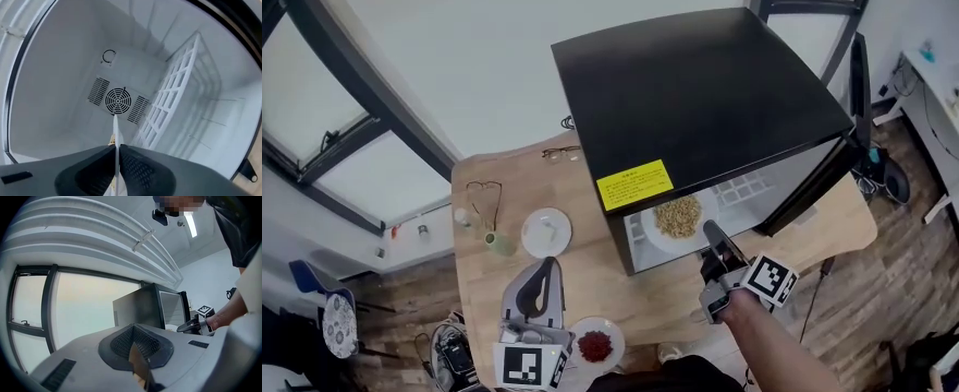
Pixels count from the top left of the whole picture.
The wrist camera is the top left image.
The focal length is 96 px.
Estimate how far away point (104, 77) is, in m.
0.306
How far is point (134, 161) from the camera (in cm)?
7.7
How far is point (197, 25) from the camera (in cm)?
10.7
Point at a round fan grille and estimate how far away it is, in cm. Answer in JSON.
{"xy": [117, 100], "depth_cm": 30.3}
